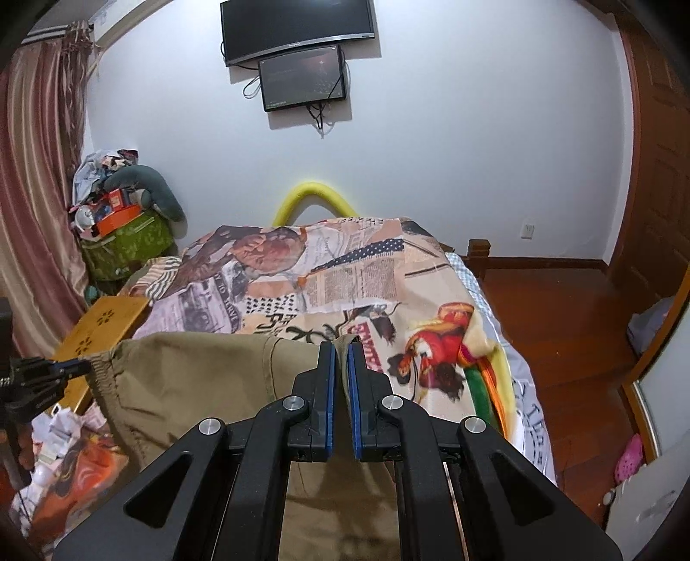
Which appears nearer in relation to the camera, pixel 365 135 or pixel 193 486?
pixel 193 486

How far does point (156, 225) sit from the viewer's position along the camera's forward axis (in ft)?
4.59

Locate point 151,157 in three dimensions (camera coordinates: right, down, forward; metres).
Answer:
(-1.209, -0.837, 1.272)

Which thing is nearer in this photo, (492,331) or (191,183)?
(492,331)

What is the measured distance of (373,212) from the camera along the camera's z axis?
1.39 meters

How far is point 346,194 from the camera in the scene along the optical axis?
1346 mm

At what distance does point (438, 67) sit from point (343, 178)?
787 millimetres

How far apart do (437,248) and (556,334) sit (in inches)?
41.41

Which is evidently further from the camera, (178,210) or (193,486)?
(178,210)

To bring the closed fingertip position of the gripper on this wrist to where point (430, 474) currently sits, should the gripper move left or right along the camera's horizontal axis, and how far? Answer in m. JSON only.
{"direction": "right", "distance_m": 0.021}

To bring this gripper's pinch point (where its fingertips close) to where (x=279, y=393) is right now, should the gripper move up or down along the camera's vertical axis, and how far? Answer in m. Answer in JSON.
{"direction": "down", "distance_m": 0.026}

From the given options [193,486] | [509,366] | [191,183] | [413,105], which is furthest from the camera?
[191,183]

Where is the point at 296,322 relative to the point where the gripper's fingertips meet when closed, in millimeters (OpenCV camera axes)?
(-76, 30, 362)

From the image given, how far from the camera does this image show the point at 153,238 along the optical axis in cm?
136.8

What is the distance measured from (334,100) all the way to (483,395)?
1.25 meters

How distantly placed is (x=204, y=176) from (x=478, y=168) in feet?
5.04

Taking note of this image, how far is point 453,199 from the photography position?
1.28 meters

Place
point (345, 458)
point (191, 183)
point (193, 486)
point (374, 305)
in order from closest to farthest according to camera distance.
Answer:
point (193, 486), point (345, 458), point (374, 305), point (191, 183)

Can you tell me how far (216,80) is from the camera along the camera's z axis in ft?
3.29

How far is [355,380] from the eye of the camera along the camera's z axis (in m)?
0.09

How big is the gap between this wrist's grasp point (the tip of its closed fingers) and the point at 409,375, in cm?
26.0

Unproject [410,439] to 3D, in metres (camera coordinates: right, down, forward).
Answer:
(0.020, 0.041, 0.061)

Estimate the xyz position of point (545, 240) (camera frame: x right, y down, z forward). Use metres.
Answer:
(1.355, -0.298, 1.322)

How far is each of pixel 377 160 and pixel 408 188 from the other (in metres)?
0.22

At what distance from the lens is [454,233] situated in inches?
55.11

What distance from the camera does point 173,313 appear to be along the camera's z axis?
0.56 meters
